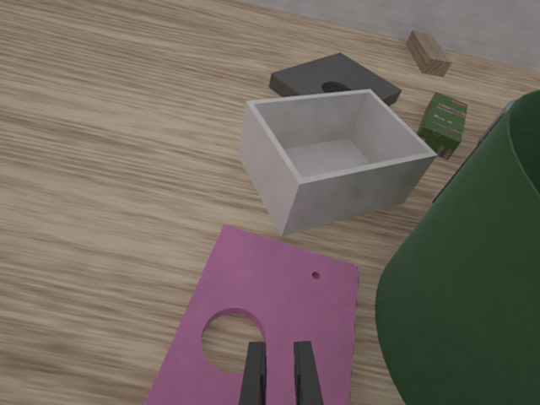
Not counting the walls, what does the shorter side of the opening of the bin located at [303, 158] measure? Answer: 0.08m
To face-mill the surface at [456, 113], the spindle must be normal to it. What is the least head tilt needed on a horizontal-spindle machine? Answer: 90°
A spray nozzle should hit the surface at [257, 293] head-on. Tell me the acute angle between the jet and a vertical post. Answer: 0°
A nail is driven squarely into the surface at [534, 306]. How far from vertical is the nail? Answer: 90°
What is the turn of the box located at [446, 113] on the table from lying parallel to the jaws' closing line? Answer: 63°
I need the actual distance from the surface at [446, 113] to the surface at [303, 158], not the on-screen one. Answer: 0.18m
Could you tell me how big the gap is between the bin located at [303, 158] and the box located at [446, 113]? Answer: 0.07m
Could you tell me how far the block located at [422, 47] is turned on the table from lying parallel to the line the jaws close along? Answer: 89°
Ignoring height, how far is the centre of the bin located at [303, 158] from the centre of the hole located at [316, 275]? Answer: 0.10m
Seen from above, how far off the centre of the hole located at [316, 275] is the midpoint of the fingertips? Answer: 0.08m
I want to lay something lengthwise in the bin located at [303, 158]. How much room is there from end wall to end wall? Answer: 0.11m
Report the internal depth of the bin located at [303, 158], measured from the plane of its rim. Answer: 0.05m
